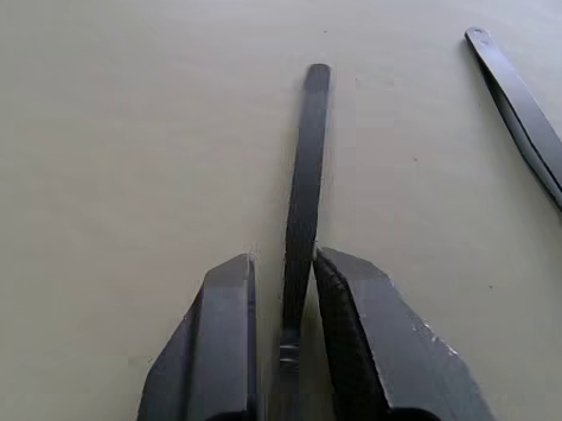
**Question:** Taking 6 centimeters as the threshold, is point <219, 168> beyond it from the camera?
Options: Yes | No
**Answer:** Yes

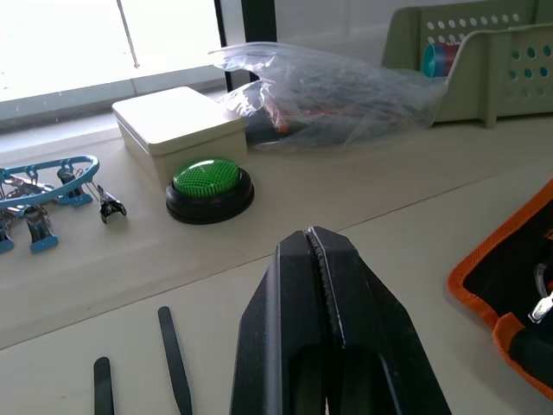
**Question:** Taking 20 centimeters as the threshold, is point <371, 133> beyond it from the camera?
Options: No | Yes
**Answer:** Yes

